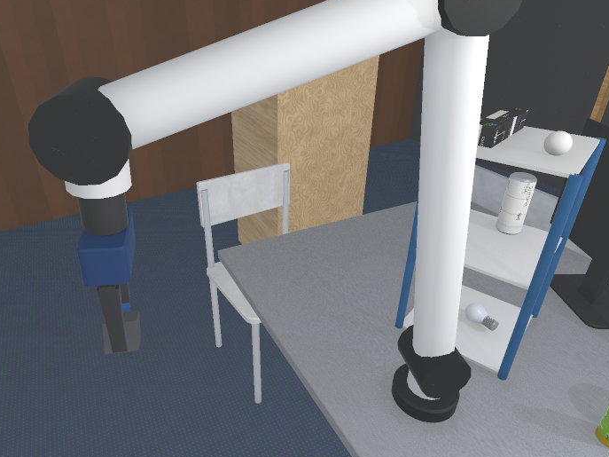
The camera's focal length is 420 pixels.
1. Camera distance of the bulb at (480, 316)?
40.0in
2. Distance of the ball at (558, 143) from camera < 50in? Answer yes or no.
yes
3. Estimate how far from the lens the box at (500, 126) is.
31.3in
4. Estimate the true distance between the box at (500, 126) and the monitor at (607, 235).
20.1in
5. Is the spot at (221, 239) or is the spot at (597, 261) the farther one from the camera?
the spot at (221, 239)
